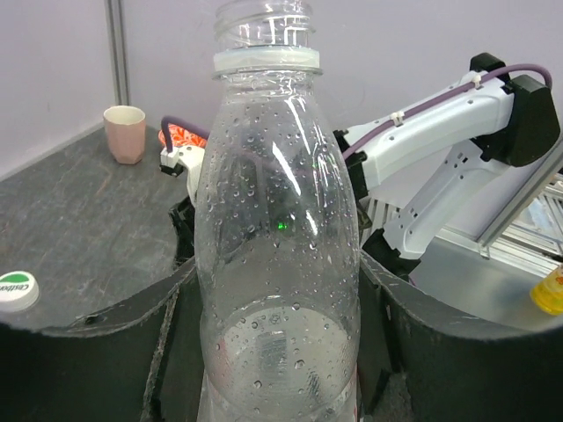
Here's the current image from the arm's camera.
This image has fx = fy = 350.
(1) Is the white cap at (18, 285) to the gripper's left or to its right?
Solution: Left
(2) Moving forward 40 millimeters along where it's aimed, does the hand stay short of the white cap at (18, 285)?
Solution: Yes
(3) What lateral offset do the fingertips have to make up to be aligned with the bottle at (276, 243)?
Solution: Left by 1 millimeter
